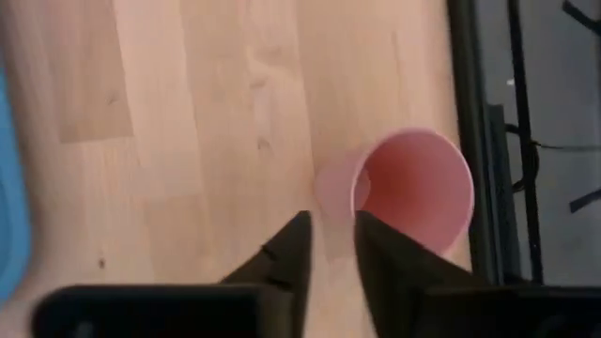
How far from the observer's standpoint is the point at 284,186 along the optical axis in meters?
0.25

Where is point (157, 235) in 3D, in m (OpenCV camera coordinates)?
(-0.109, 0.049, 0.227)

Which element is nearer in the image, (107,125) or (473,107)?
(107,125)

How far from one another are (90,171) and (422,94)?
0.28 m

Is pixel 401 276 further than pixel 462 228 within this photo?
No

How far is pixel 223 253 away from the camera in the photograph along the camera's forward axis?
0.24 m

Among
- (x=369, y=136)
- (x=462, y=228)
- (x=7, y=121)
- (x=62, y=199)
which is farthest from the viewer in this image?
(x=369, y=136)

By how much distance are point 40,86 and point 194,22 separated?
0.374ft

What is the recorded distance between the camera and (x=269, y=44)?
24.0 cm

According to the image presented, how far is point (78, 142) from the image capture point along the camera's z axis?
8.34 inches

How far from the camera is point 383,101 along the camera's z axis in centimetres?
26.6

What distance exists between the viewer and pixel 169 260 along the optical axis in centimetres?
23.0

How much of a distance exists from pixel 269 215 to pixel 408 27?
204 mm

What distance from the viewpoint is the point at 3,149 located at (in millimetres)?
184

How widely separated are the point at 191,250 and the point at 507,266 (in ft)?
0.97

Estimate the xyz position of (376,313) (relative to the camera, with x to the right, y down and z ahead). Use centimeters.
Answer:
(2.0, 3.8, 8.0)

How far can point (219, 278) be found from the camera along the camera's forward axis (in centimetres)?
24.0

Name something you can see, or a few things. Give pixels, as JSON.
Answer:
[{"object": "pink cup", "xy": [413, 192]}]
